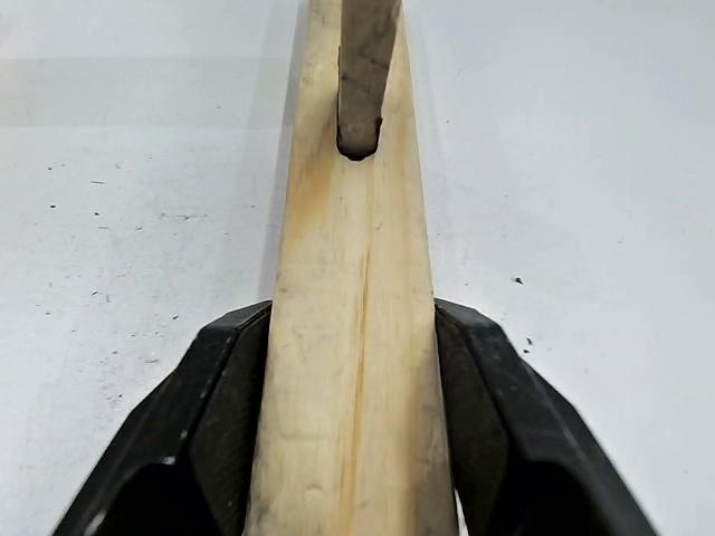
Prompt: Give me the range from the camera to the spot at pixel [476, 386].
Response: 6.3 cm.

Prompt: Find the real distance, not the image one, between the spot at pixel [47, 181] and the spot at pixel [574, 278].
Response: 18.8 cm.

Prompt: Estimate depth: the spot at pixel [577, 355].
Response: 10.6 cm.

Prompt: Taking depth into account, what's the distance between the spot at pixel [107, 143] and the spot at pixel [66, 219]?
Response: 3.5 cm.

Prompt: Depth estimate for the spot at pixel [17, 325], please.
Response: 9.9 cm.

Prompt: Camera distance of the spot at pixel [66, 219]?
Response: 11.5 cm.

